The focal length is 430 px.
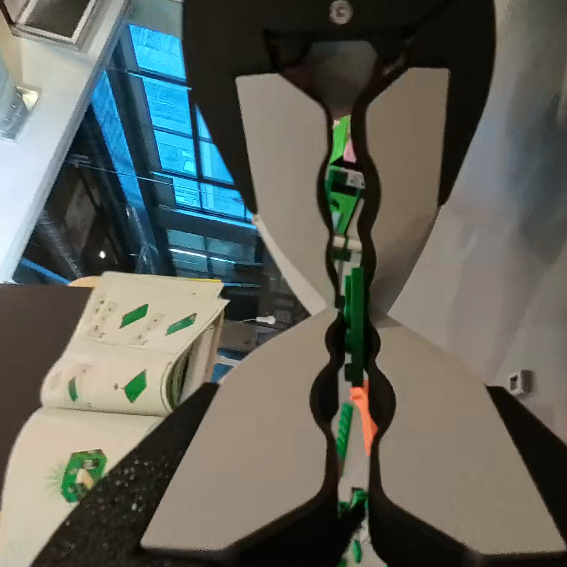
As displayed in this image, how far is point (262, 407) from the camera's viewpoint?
0.289 ft

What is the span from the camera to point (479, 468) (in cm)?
6.8

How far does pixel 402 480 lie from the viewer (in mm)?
67

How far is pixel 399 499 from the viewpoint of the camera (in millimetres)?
64

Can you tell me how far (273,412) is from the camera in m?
0.09

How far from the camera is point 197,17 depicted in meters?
0.14

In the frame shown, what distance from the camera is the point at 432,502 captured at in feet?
0.20

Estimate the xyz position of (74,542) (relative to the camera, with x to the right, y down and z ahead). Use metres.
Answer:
(-0.030, 0.039, 0.065)

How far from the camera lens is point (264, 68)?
143 millimetres
